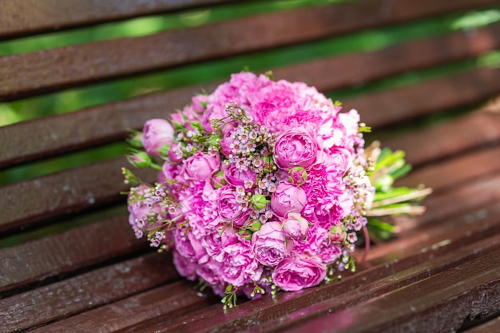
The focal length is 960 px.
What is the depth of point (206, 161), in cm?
88.4
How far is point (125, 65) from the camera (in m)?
1.08
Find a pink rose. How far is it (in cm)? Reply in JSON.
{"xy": [299, 272], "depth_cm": 87.9}
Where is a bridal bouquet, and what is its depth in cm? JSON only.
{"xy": [262, 188], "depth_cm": 87.0}
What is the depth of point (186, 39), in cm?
113.0
